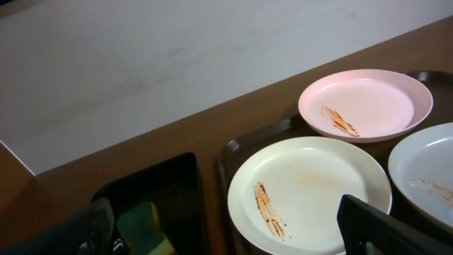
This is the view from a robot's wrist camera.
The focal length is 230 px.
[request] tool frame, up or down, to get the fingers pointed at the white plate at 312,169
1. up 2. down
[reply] 2
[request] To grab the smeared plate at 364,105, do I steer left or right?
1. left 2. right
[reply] 2
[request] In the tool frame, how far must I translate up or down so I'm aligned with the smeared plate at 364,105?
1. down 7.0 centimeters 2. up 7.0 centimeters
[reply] 1
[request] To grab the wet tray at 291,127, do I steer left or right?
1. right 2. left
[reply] 1
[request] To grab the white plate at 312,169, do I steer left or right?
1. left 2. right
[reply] 2
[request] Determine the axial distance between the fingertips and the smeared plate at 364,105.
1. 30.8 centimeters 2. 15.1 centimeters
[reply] 1
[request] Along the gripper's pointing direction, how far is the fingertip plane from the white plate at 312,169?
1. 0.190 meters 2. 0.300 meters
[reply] 1
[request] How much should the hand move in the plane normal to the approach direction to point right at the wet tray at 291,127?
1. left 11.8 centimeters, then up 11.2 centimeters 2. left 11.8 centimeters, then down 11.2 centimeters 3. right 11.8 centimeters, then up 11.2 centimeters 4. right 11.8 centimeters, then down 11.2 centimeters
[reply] 4
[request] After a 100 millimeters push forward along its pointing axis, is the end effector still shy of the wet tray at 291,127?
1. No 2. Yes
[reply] 2
